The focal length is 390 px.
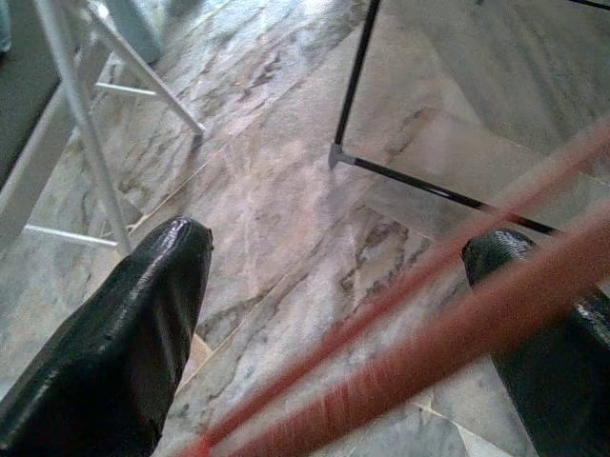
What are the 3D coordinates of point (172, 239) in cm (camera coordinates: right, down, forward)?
(-2.8, 0.3, 8.3)

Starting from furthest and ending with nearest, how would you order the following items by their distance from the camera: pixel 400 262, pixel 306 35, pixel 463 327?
1. pixel 306 35
2. pixel 400 262
3. pixel 463 327

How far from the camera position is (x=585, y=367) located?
0.207 feet

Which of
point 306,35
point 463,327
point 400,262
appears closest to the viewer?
point 463,327

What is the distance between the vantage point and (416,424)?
2.214 ft

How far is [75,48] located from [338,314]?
1.886 ft

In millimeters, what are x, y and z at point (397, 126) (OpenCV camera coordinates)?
(209, -223, 860)

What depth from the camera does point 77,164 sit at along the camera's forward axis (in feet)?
2.748

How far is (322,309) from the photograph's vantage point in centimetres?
73.9

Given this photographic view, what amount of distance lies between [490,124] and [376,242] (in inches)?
15.02

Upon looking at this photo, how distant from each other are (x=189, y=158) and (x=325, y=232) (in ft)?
1.110

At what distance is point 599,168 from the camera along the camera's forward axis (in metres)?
0.824

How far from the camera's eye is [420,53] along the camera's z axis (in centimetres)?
91.4

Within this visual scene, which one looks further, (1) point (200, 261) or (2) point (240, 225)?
(2) point (240, 225)

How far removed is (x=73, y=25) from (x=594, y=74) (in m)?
1.031

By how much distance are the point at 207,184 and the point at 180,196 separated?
0.200 feet

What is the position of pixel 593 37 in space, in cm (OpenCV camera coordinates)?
(67.9, -44.3, 90.8)

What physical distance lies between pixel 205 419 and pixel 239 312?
7.53 inches

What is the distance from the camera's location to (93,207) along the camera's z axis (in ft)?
2.658

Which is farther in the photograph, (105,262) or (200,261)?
(105,262)

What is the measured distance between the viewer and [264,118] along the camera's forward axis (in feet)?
2.857

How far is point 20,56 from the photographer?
450 millimetres

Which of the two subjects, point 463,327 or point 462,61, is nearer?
point 463,327
